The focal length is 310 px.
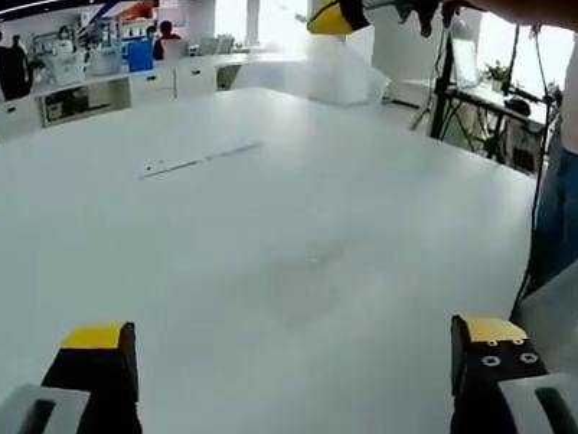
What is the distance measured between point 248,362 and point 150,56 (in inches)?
99.09

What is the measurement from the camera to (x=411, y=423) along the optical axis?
0.189 meters

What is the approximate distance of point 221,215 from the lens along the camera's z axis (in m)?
0.431

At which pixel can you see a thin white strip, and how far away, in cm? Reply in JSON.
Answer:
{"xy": [199, 159], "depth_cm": 58.9}

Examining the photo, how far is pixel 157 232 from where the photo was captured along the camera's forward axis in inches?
15.14

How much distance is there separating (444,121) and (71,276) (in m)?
1.130

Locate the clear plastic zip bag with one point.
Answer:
[335,71]

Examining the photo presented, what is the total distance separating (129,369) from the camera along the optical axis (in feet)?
0.256

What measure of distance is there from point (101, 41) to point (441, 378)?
247.68 inches

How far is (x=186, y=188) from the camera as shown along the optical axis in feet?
1.611

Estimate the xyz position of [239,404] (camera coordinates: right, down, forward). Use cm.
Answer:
(-3.8, 14.8, 20.6)

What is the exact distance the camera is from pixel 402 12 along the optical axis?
20.2 cm

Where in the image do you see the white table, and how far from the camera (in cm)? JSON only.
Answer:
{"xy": [254, 254], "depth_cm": 36.4}

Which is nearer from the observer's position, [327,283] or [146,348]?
[146,348]

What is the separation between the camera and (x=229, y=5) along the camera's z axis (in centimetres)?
533.8

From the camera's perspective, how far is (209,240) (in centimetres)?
38.2

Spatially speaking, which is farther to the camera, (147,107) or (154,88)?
(154,88)

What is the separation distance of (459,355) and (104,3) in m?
7.893

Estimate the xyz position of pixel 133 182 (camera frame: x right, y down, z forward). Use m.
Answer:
(-0.279, -0.057, 0.497)

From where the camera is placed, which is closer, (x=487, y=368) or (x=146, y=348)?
(x=487, y=368)
